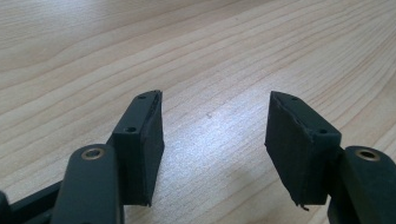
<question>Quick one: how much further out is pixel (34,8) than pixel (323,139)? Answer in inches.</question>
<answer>Looks like 3 inches.</answer>
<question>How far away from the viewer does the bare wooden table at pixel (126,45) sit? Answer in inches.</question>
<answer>Estimated at 6 inches.</answer>
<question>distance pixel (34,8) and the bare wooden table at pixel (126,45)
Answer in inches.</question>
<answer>2 inches or so.</answer>
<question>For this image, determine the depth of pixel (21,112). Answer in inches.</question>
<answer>Approximately 4 inches.</answer>
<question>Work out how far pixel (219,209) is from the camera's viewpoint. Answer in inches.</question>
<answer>Its depth is about 4 inches.</answer>
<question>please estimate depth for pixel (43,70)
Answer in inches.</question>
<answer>Around 5 inches.</answer>
